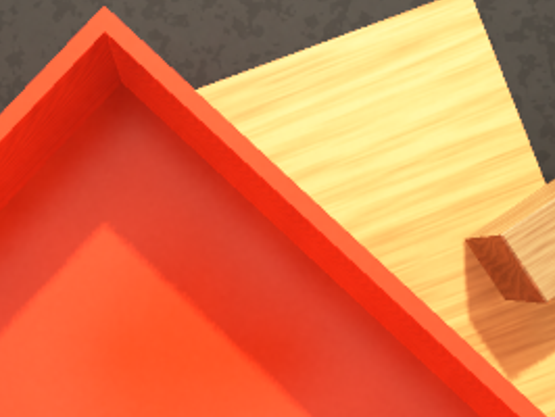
Comparing point (188, 90) and point (132, 413), the more distant object is point (132, 413).
The distance between the lens and point (466, 51) is 0.23 meters.
The straight-line distance between point (466, 51) and point (161, 230) is 0.12 meters.
The depth at point (161, 230) is 0.20 meters.
